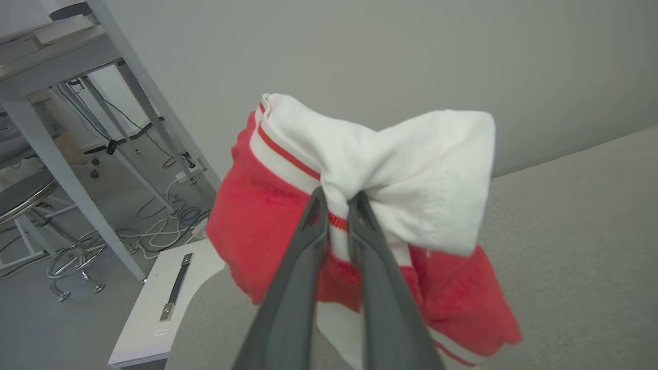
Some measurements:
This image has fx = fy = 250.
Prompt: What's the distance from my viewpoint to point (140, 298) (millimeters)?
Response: 671

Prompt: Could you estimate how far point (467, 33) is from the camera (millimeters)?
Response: 439

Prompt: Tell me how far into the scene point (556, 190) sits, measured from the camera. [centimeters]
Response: 36.1

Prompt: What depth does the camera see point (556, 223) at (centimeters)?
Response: 31.7

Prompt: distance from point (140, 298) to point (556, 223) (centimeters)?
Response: 93.2

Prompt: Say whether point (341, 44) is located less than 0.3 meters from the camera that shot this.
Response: Nope

